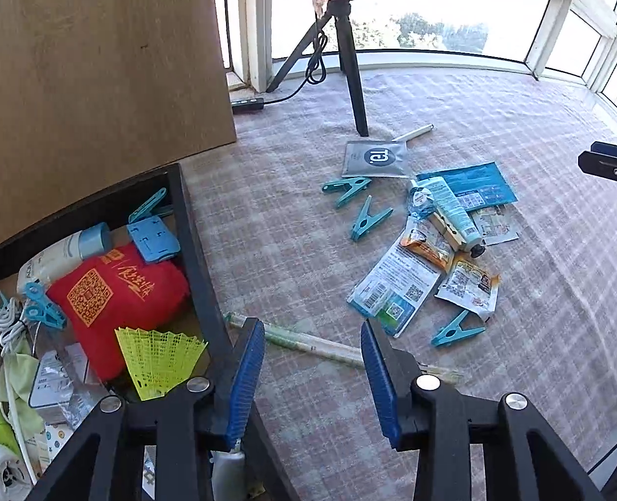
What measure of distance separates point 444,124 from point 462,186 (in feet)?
0.489

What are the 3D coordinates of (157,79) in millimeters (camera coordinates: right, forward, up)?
(-165, 260, 184)

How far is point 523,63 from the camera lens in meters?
0.646

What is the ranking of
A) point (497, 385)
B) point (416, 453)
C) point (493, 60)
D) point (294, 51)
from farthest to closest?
point (493, 60), point (294, 51), point (497, 385), point (416, 453)

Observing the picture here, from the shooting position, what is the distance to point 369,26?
1.462 ft

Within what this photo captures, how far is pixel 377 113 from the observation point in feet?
1.347

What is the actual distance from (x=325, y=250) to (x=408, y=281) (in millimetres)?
83

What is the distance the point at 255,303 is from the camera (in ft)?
0.835

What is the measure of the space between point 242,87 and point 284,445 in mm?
475

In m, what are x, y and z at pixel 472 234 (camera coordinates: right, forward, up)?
(0.168, 0.277, 0.016)

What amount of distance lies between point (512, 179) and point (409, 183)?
0.190 m

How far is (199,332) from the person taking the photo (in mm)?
228

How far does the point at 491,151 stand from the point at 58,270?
1.916 feet

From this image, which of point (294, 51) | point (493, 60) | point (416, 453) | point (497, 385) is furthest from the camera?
point (493, 60)

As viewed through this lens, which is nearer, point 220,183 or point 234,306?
point 234,306

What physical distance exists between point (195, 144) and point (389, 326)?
0.978ft

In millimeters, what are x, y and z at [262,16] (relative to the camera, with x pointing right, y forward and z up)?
(-64, 317, 317)

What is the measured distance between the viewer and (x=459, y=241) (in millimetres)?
275

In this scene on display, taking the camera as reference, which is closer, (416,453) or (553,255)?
(416,453)

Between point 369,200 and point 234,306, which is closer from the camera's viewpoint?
point 234,306

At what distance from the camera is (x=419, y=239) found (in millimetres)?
273

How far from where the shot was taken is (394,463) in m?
0.188

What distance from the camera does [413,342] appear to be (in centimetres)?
24.1
